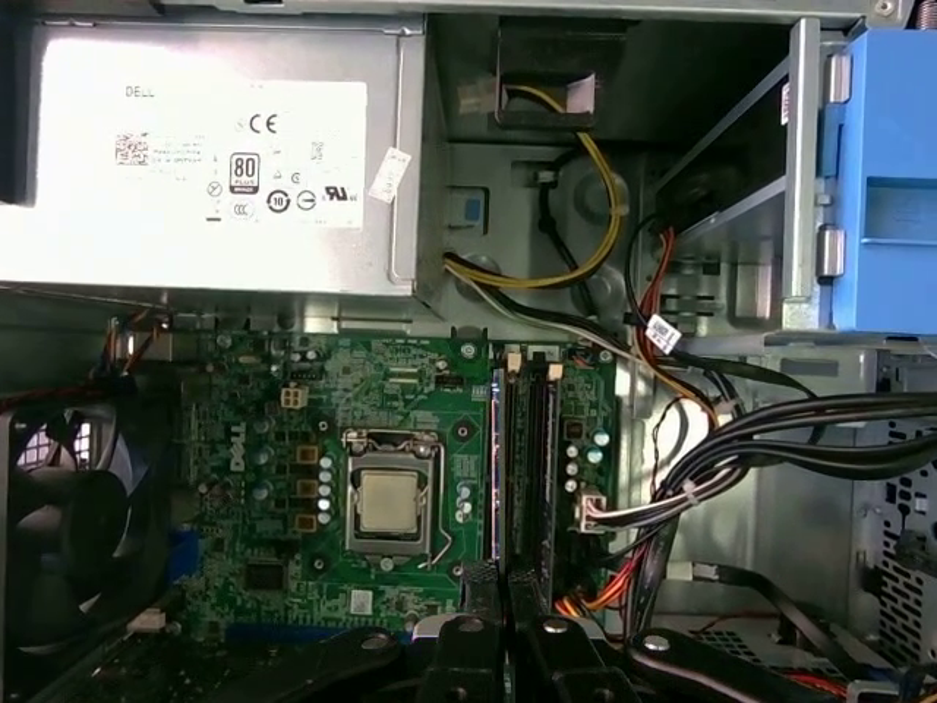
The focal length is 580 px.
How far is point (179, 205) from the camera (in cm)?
16.9
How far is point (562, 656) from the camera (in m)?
0.10
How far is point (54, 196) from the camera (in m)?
0.17
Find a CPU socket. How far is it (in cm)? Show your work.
Location: (396, 467)
Edges: (387, 553), (393, 430)
Size in pixels = sqrt((393 - 387)**2 + (553 - 430)**2) = 123 px
True size ~ 6.5 cm
Depth = focal length * true size / size in pixels = 580 * 6.5 / 123 = 30.7 cm
